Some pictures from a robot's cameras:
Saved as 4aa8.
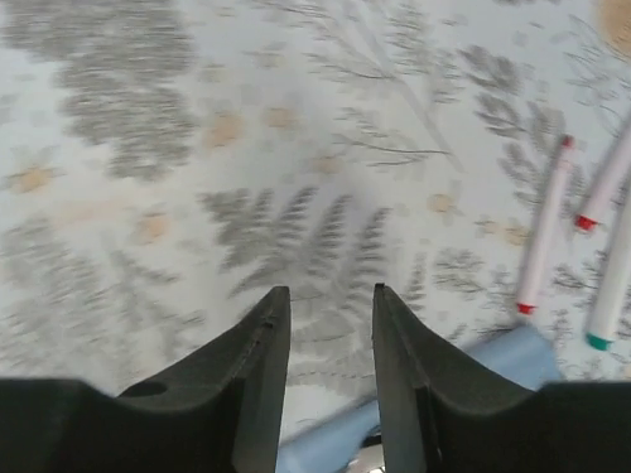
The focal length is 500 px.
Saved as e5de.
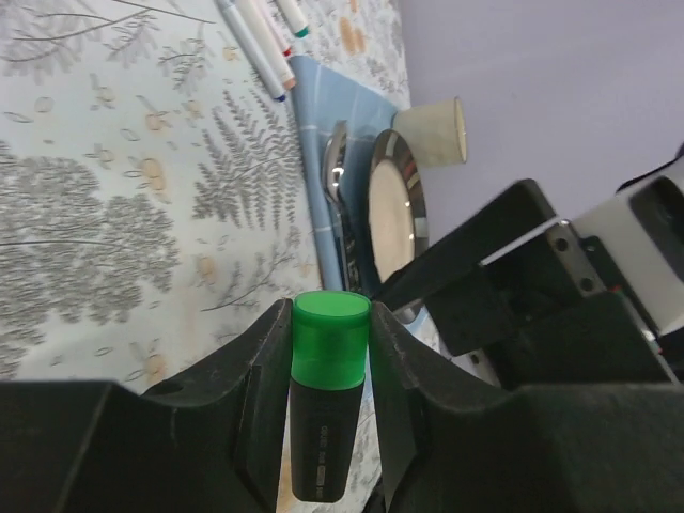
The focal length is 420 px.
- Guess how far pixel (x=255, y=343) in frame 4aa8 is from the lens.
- It's about 3.8 inches away.
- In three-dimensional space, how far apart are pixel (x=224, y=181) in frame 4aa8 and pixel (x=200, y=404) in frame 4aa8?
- I'd say 7.4 inches.
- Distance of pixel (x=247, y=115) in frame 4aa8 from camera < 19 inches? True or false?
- true
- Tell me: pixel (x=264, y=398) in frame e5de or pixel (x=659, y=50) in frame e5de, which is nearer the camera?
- Pixel (x=264, y=398) in frame e5de, it seems.
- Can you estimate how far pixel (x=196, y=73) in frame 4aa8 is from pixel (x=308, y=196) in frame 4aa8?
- I'd say 3.1 inches.
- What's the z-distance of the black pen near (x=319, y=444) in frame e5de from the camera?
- 6.3 inches, roughly.
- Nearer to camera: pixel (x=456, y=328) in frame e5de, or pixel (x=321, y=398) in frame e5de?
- Pixel (x=321, y=398) in frame e5de is closer.
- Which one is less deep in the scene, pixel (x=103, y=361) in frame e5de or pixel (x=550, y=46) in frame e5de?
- Pixel (x=103, y=361) in frame e5de, I think.
